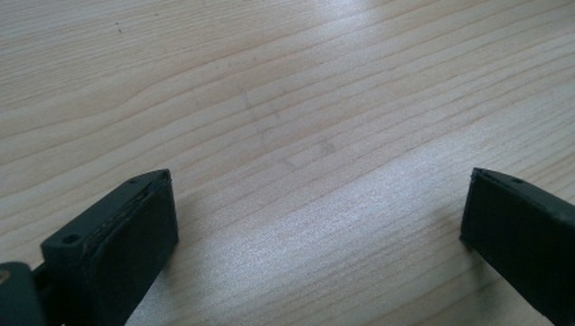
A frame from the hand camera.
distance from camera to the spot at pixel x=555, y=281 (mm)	60
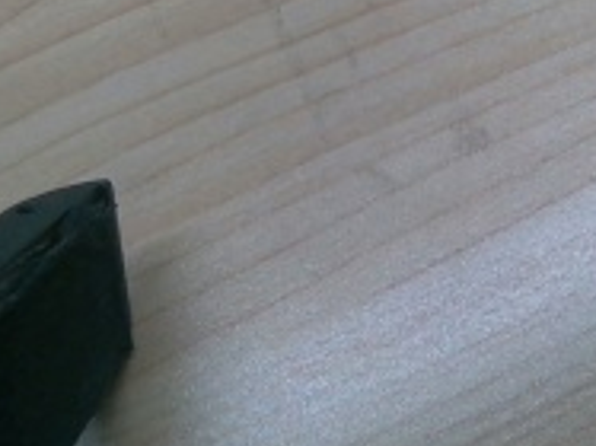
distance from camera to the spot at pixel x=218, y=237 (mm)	107
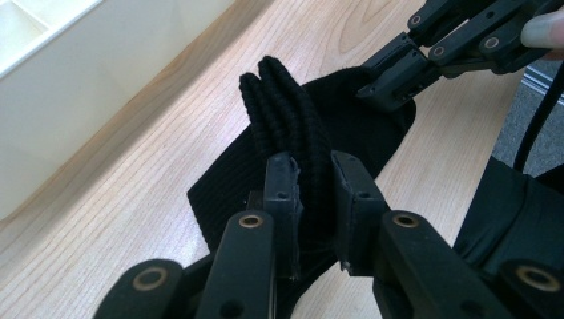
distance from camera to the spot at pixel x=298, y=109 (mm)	102
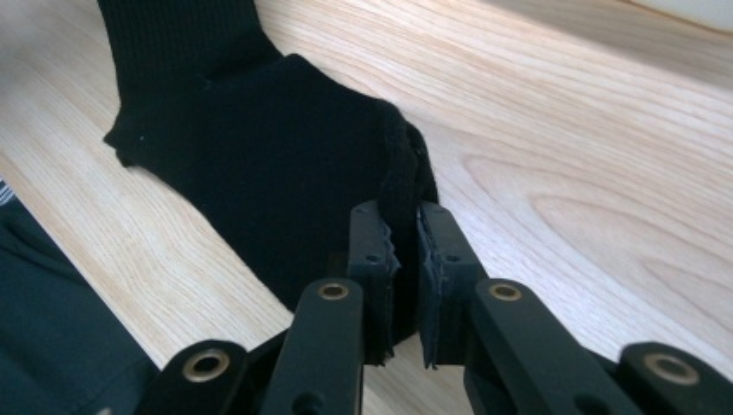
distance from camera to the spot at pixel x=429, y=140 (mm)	151
